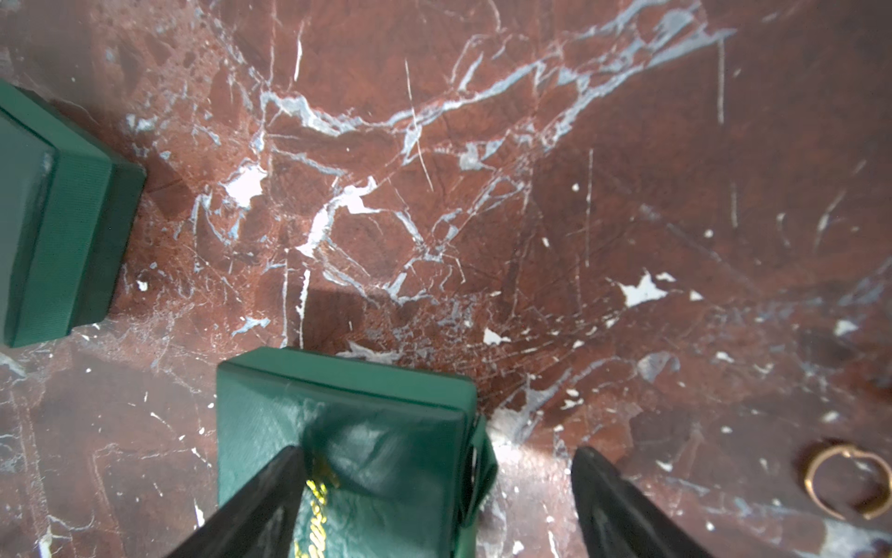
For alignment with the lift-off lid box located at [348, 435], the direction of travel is left.
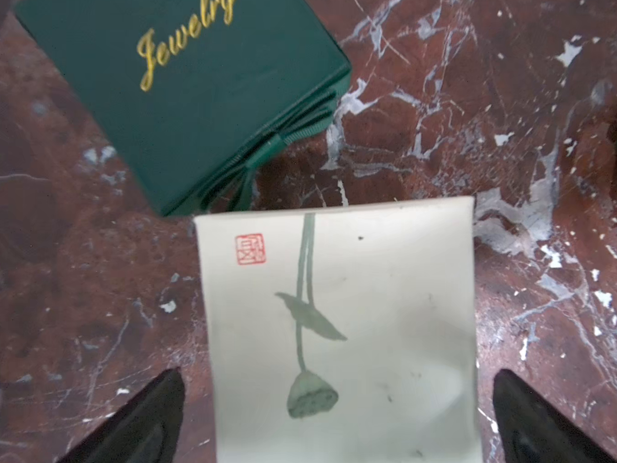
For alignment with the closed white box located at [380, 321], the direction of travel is right.
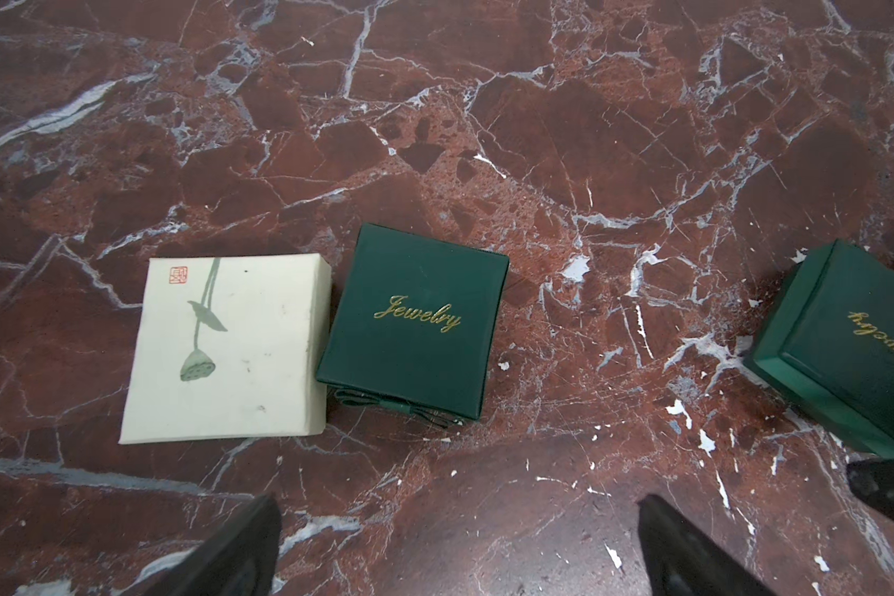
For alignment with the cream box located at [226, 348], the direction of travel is left.
